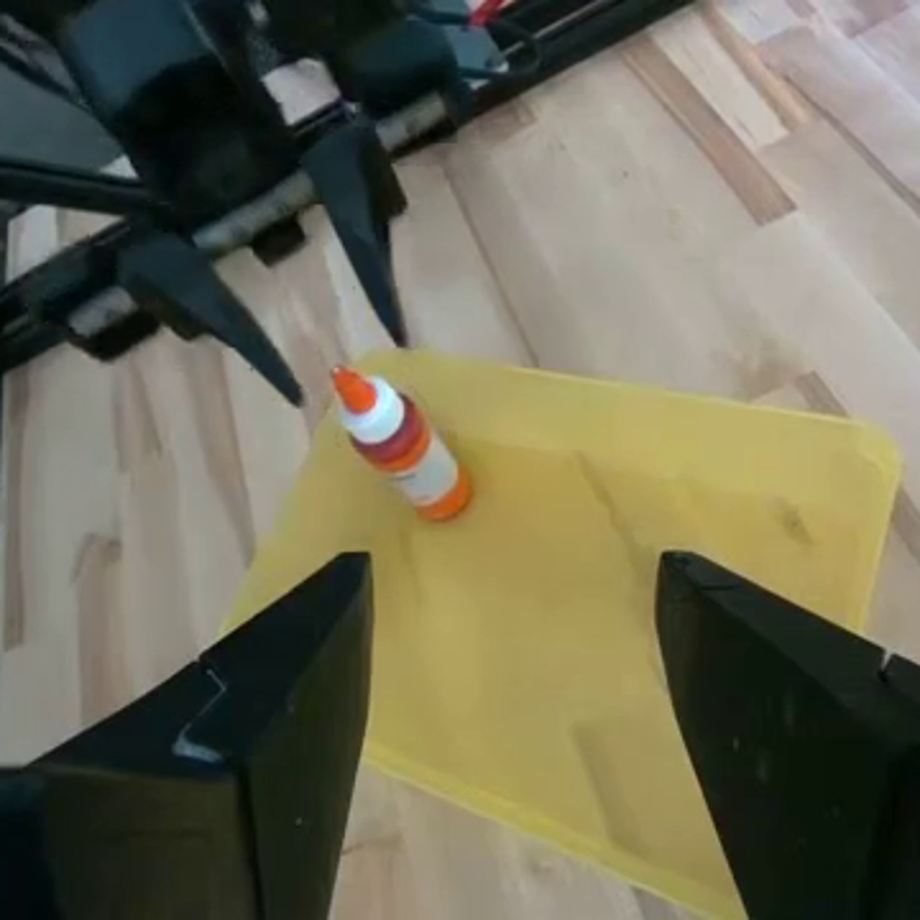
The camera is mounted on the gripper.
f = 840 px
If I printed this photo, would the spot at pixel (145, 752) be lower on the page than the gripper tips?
Yes.
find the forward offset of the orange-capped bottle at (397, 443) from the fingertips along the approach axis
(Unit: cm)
25.2
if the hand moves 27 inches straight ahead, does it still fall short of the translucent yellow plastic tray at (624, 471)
No.
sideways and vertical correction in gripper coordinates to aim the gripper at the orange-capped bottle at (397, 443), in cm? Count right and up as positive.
(-3.5, -6.9)
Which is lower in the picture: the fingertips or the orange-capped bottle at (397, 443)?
The fingertips.
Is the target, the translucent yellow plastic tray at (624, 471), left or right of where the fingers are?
right
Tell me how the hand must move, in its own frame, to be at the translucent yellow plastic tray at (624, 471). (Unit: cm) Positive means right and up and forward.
(7.5, -9.7, 29.0)
